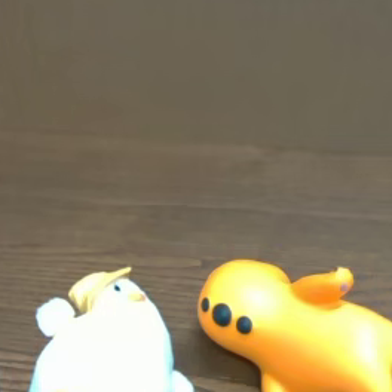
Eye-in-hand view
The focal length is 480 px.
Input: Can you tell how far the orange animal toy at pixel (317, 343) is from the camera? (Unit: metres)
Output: 0.257 m.
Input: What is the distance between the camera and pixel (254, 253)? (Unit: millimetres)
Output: It's about 422 mm away.
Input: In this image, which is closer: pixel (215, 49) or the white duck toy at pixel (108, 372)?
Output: The white duck toy at pixel (108, 372) is nearer the lens.
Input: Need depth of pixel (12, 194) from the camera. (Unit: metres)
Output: Approximately 0.526 m.
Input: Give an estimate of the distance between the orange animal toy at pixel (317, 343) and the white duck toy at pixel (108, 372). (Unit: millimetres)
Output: Straight line: 110 mm.
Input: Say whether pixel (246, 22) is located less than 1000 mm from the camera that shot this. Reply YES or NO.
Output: YES
